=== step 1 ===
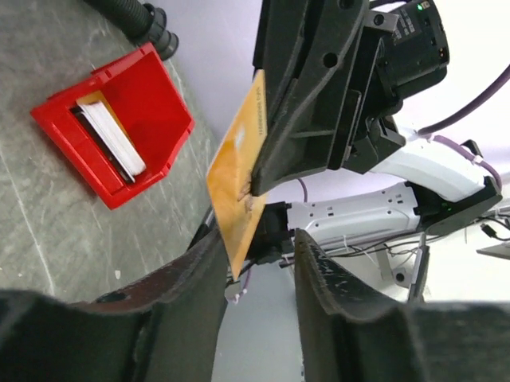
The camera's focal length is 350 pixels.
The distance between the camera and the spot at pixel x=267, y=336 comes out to 0.713 m.
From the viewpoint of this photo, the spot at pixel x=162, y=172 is 0.387 m away.
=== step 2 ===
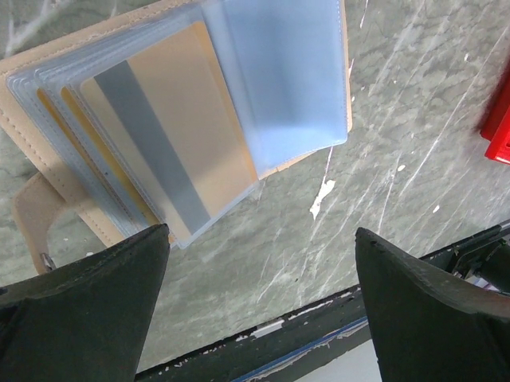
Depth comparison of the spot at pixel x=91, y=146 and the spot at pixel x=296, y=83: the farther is the spot at pixel x=296, y=83.
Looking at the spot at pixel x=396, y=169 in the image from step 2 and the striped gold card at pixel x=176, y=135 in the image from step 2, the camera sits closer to the striped gold card at pixel x=176, y=135 in the image from step 2.
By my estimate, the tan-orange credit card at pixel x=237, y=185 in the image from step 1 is 0.136 m from the camera.
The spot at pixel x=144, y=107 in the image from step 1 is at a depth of 0.472 m.
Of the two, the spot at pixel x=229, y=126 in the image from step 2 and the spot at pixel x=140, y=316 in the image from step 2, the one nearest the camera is the spot at pixel x=140, y=316 in the image from step 2.
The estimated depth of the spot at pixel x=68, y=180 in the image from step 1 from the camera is 0.365 m.
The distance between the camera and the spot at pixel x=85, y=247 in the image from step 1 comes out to 0.363 m.
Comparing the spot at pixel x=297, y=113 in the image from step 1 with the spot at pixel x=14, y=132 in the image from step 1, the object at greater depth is the spot at pixel x=14, y=132 in the image from step 1.
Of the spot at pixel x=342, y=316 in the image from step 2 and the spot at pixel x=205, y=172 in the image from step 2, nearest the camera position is the spot at pixel x=205, y=172 in the image from step 2.
